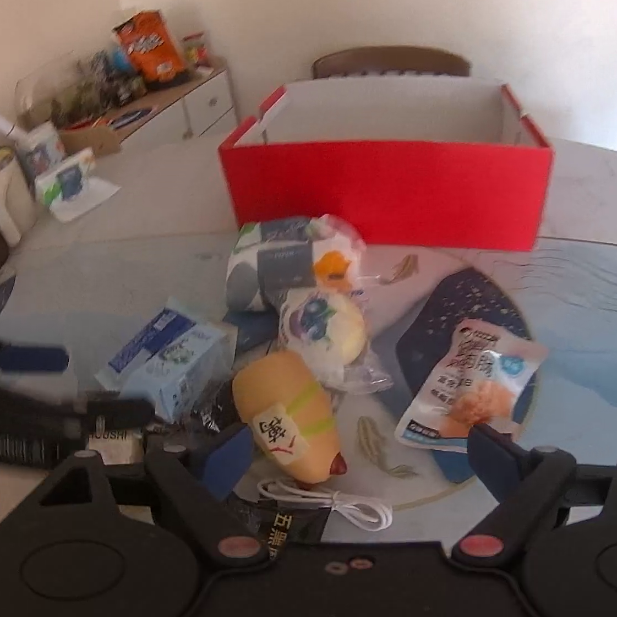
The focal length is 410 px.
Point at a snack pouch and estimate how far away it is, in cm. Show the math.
Location: (488, 365)
Opposite edges: (432, 370), (511, 417)
Size in the image = √((511 - 432)² + (417 - 370)²) = 92 px
True size ≈ 6.2 cm
Depth = focal length · true size / size in the image = 410 · 6.2 / 92 = 27.6 cm
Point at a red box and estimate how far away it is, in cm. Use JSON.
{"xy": [415, 159], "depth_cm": 30.3}
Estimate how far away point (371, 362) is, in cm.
25.7
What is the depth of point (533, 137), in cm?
31.7
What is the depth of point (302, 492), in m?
0.22
